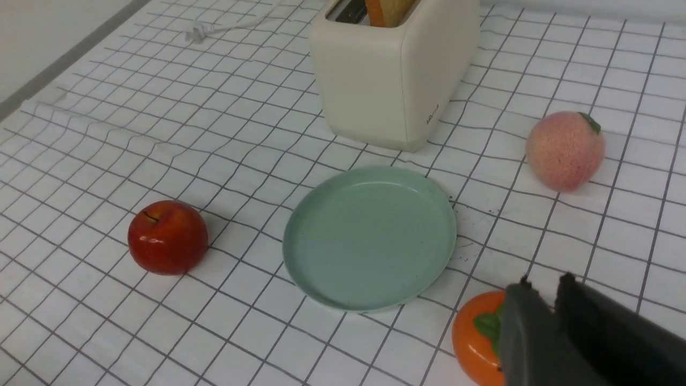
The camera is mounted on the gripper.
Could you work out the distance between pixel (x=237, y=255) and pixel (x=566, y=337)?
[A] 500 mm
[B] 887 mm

[A]

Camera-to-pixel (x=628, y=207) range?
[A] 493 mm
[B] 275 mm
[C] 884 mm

[A]

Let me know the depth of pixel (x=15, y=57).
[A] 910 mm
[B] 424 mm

[A]

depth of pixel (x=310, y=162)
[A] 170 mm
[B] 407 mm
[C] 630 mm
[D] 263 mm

[C]

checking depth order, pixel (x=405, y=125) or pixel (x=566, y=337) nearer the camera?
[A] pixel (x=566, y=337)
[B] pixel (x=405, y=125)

[A]

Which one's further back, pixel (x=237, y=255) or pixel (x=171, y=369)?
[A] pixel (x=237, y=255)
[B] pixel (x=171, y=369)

[A]

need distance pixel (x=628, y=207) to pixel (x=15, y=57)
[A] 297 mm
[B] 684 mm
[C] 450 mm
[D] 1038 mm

[D]

